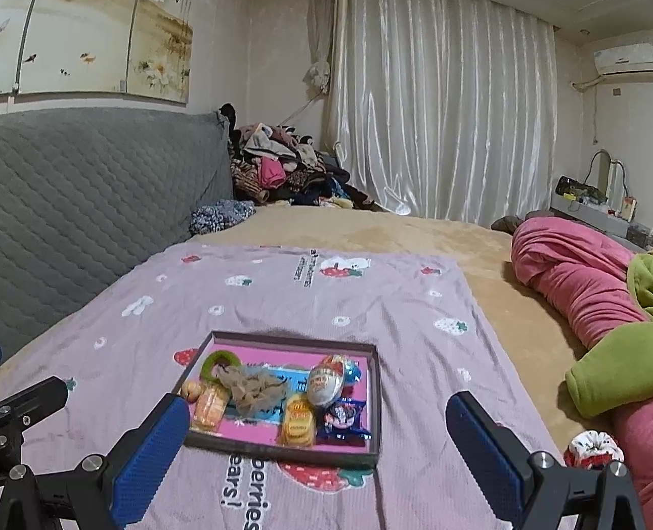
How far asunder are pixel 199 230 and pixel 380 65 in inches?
81.44

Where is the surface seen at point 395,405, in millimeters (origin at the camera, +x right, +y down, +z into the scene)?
(105, 208, 422)

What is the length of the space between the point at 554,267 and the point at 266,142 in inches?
72.49

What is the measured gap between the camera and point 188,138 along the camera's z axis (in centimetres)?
135.4

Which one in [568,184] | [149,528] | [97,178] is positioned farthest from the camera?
[568,184]

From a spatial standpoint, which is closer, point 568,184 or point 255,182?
point 255,182

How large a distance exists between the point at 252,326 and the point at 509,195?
2.828 metres

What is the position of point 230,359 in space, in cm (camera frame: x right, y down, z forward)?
(-16.1, 15.6, 48.6)

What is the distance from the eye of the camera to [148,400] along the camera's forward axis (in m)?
0.398

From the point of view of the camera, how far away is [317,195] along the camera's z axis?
199.4cm

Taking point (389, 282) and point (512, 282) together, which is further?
point (512, 282)

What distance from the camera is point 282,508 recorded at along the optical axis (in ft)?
0.865

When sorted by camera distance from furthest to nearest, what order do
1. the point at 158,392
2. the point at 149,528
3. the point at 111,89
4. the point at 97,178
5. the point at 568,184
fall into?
the point at 568,184 → the point at 111,89 → the point at 97,178 → the point at 158,392 → the point at 149,528

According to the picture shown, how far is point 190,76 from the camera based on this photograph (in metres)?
1.550

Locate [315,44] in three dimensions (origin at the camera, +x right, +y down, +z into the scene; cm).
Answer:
(-8.2, -203.2, 230.8)

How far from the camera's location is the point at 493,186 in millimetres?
2526

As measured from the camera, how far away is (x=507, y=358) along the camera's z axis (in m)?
0.521

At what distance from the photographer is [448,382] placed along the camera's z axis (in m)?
0.470

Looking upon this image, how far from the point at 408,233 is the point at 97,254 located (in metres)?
1.195

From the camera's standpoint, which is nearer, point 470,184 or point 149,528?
point 149,528

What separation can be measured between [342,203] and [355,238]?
881 millimetres

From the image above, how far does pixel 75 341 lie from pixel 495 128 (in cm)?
310.4

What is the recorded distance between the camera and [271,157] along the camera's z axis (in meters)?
1.913
